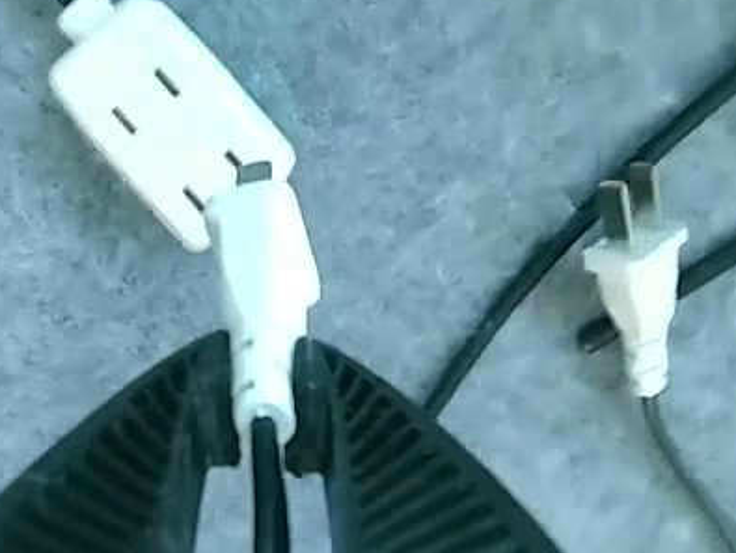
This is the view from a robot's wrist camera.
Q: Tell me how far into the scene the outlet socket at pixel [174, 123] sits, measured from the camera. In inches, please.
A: 6.6
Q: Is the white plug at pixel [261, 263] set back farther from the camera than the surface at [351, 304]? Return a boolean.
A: False
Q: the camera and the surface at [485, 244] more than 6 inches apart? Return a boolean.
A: True
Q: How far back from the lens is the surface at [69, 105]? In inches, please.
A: 6.6
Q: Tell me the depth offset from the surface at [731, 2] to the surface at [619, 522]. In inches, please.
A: 1.2
